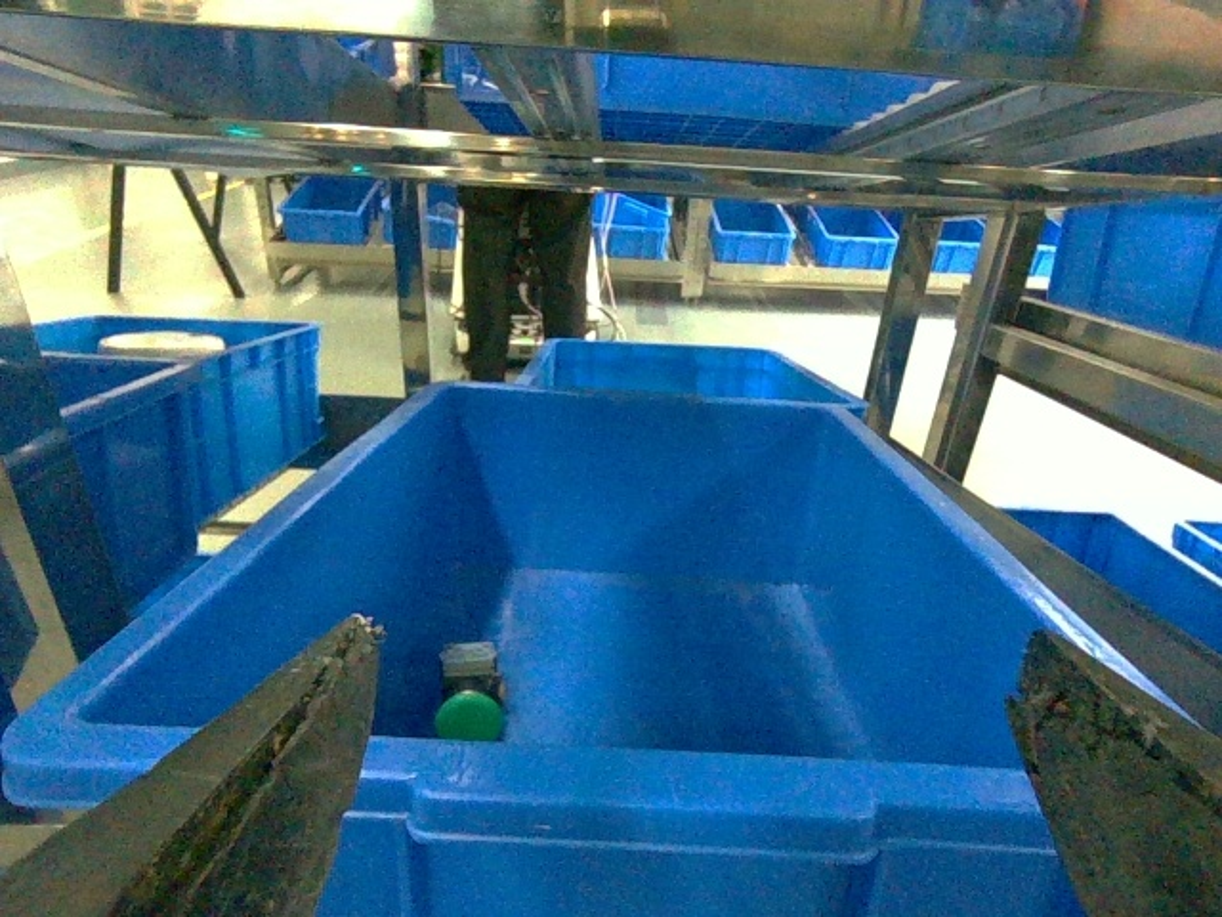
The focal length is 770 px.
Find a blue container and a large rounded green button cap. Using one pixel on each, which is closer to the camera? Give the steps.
Blue container: pixel (566, 363), depth ≈ 104.5 cm
Large rounded green button cap: pixel (468, 717), depth ≈ 46.4 cm
Compare the depths: 46.4 < 104.5
Closer to the camera: large rounded green button cap
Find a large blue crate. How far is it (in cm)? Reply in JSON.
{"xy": [728, 707], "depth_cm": 53.1}
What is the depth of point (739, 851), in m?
0.194
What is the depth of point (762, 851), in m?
0.194
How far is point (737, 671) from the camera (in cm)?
57.0
